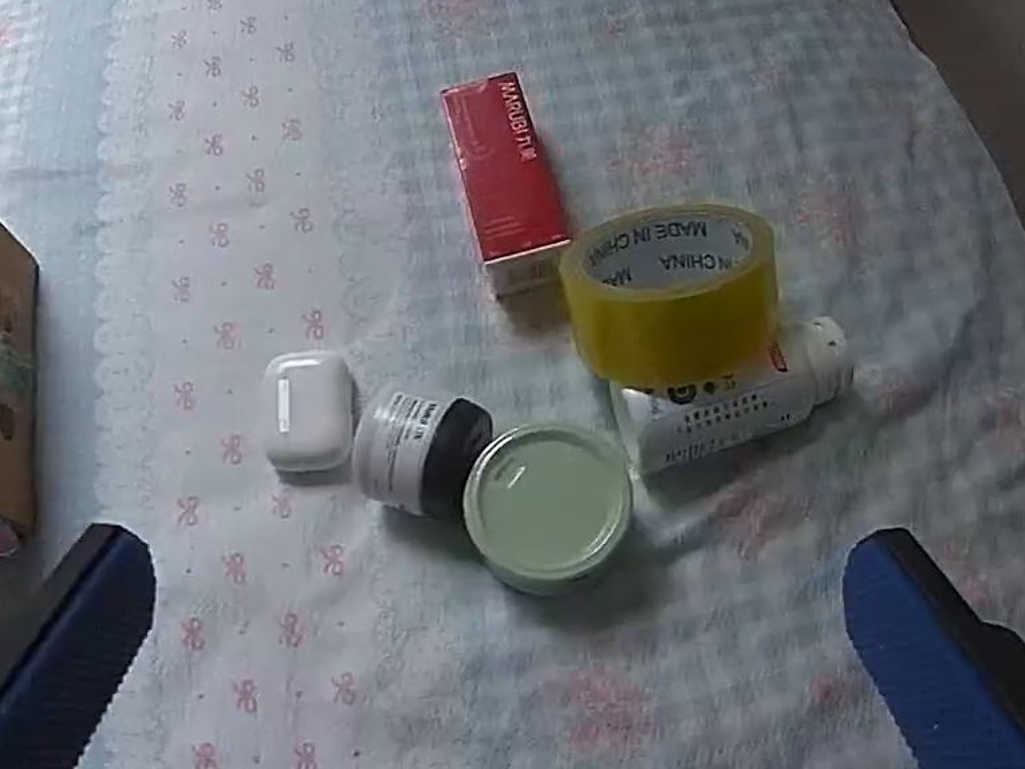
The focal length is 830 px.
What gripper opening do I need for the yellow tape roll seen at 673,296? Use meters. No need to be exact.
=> Looks like 0.09 m.
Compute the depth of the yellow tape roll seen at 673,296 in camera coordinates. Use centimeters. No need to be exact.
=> The camera is 32 cm from the yellow tape roll seen at 673,296.
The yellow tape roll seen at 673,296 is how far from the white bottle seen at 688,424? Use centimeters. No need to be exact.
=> Best guess: 6 cm.
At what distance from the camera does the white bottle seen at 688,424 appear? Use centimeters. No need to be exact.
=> It's about 34 cm away.
